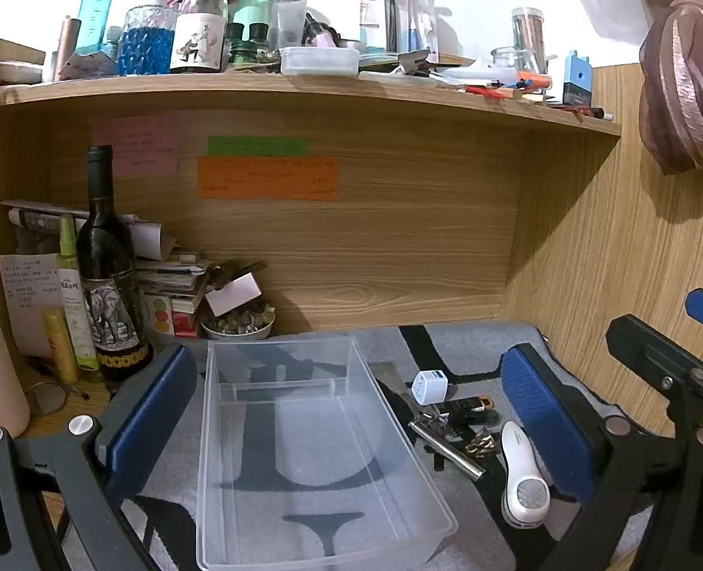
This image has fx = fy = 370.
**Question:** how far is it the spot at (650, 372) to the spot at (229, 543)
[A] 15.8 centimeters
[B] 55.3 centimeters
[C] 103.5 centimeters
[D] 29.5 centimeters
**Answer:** D

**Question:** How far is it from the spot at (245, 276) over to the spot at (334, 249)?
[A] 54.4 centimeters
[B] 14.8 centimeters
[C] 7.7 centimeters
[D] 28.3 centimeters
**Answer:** B

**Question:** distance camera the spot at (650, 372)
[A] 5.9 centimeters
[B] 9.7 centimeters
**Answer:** B

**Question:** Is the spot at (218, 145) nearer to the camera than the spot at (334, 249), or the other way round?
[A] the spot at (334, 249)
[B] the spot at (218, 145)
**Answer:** B

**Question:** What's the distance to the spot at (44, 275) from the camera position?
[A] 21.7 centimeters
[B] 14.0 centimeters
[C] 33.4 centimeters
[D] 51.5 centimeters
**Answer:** C

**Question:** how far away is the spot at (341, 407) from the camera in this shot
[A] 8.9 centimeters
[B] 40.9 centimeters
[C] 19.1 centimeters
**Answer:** B

